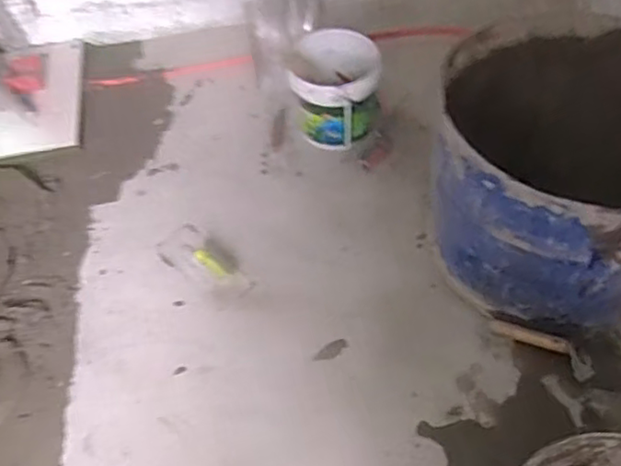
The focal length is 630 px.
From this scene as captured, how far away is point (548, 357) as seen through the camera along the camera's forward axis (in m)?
1.32

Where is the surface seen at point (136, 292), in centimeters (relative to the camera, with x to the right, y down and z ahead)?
(-41.0, 14.0, 151.4)

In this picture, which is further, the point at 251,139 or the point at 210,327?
the point at 251,139

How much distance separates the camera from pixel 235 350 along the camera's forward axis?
1.42 metres

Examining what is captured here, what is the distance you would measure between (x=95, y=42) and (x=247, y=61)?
48.1cm

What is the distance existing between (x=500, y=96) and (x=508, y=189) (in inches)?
16.39

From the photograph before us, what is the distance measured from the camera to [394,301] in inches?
57.17

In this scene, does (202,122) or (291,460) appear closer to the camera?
(291,460)

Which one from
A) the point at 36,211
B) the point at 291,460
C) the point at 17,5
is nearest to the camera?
the point at 291,460

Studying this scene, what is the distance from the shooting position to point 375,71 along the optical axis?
5.109 ft

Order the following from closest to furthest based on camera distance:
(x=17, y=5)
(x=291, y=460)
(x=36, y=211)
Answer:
1. (x=291, y=460)
2. (x=36, y=211)
3. (x=17, y=5)

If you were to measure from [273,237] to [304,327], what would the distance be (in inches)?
10.17

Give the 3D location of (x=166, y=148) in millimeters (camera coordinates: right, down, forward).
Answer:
(-397, -232, 1760)

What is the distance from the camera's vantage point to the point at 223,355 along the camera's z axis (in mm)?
1416

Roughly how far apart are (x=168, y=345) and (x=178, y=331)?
40 millimetres

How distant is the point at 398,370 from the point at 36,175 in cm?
107.9

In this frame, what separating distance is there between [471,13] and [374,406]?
1360 mm

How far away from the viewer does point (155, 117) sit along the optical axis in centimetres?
179.9

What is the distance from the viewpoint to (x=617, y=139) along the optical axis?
132.3 centimetres

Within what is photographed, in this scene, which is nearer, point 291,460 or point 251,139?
point 291,460

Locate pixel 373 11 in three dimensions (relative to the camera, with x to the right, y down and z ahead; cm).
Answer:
(20.2, -71.5, 203.8)

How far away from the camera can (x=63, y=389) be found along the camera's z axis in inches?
54.76

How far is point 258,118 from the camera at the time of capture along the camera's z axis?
177.5 centimetres
